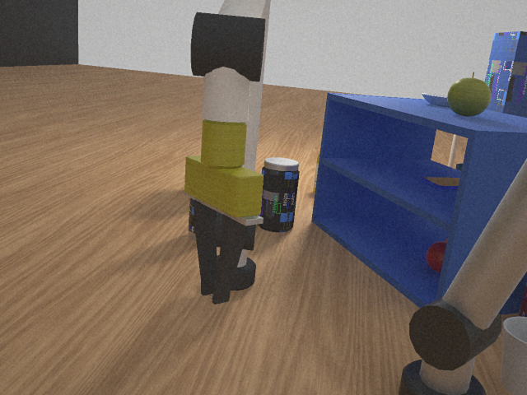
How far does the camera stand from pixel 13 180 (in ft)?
4.374

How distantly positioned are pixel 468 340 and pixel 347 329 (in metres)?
0.251

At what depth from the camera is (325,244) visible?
3.606 feet

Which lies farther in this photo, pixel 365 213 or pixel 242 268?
pixel 365 213

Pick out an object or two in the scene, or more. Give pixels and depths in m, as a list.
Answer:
- jar [279, 193]: 1.114 m

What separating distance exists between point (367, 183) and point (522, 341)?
0.442 meters

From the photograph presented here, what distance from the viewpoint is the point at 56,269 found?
34.28 inches

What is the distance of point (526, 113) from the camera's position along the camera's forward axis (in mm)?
1308

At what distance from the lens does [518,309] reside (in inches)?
34.36

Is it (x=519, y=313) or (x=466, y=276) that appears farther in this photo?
(x=519, y=313)

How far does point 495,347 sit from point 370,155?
22.42 inches

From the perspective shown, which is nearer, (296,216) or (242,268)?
(242,268)

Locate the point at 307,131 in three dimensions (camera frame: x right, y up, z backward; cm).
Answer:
(21.8, 32.8, -260.5)

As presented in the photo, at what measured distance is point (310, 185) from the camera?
5.141ft

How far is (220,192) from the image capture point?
520 mm

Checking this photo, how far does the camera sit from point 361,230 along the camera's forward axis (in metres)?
1.167

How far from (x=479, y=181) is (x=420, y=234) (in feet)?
1.406

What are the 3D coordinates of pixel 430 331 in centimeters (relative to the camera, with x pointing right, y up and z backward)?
(18.0, -14.5, -57.0)
